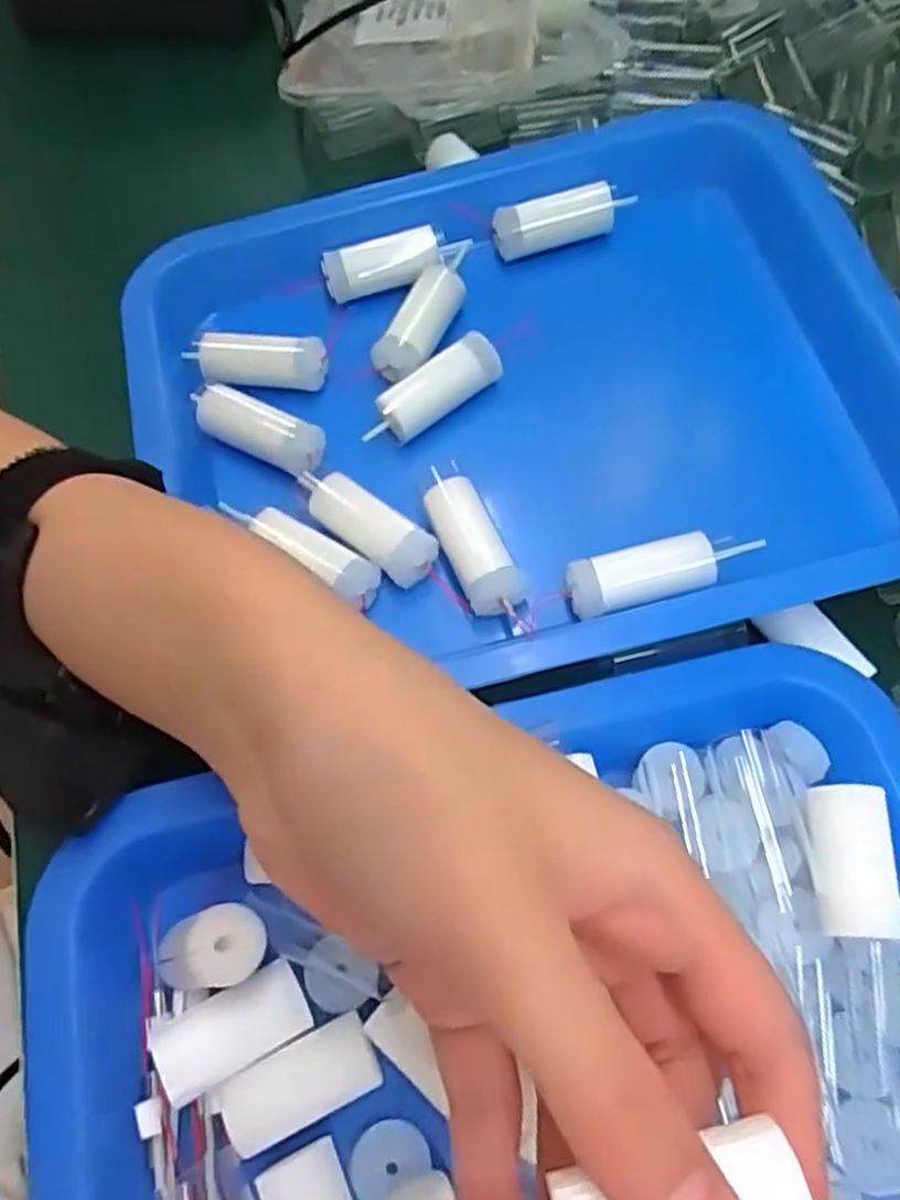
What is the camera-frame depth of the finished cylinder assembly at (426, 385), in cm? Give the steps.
Edges: (362, 440), (495, 347)
Real span across the view ≈ 6.3 cm
Span in the image = √((495 - 362)² + (440 - 347)²) = 162 px
Focal length ≈ 780 px
Distance = focal length · real span / span in the image = 780 · 6.3 / 162 = 30.3 cm
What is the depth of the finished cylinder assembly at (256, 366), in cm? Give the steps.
Edges: (185, 357), (328, 365)
Real span across the view ≈ 5.8 cm
Span in the image = √((328 - 185)² + (365 - 357)²) = 143 px
Distance = focal length · real span / span in the image = 780 · 5.8 / 143 = 31.6 cm
